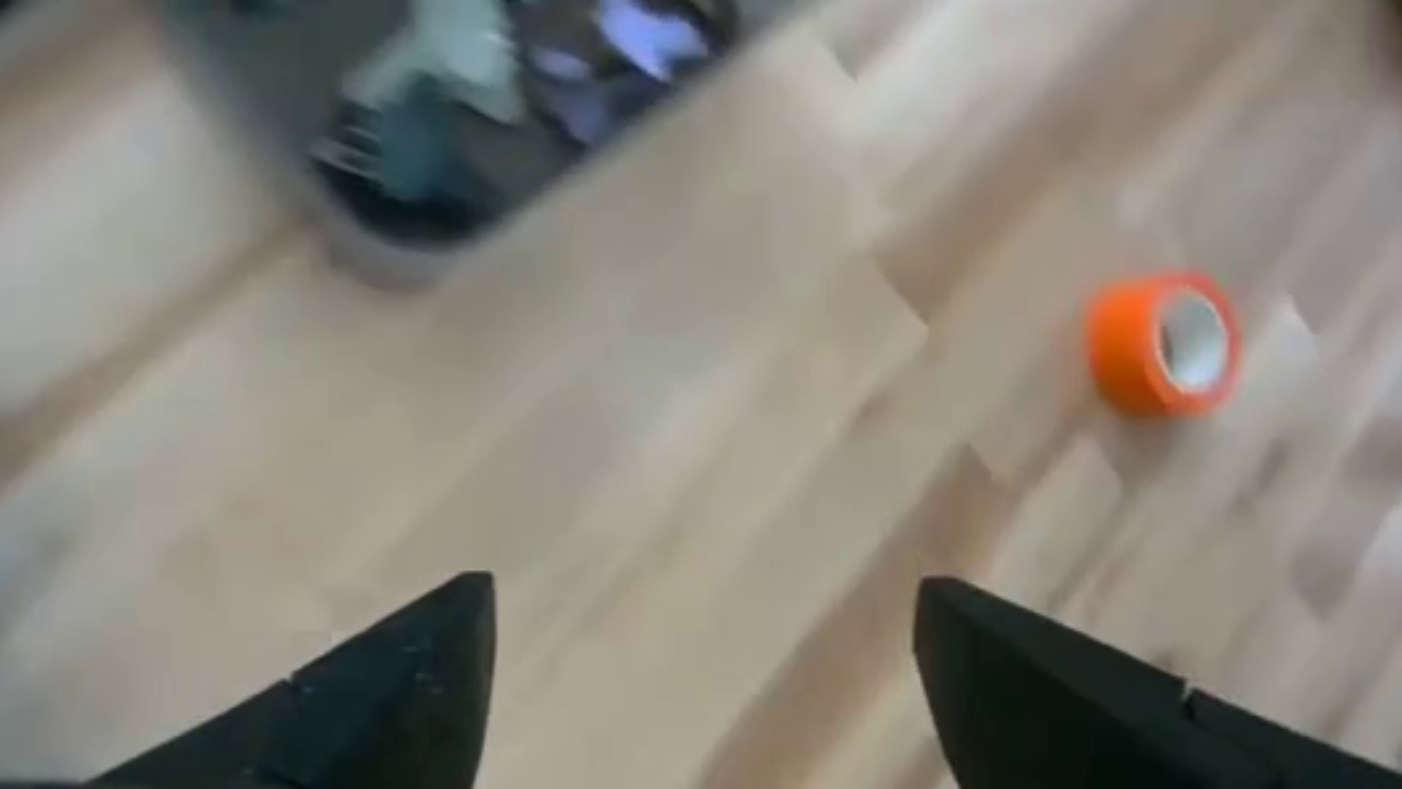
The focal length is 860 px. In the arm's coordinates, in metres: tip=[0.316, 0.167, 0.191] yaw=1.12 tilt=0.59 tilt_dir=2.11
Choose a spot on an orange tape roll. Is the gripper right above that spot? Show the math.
Orange tape roll: pixel (1161, 316)
Spot straight below the gripper: (470, 610)
Offset right in the picture ≈ 0.288 m
Offset up in the picture ≈ 0.123 m
Picture right, in the arm's axes = (cos(yaw), sin(yaw)) = (cos(1.12), sin(1.12)) = (0.436, 0.900)
Picture up, in the arm's axes = (-sin(yaw), cos(yaw)) = (-0.900, 0.436)
Move = offset right × picture right + offset up × picture up = 0.288 × (0.436, 0.900) + 0.123 × (-0.900, 0.436) = (0.015, 0.313) m
Goal = tip + move = (0.316, 0.167) + (0.015, 0.313) = (0.331, 0.480) m
Length of the move = √(0.015² + 0.313²) = 0.313 m
Lined up (within 0.02 m)? 0.313 ≥ 0.02, so no
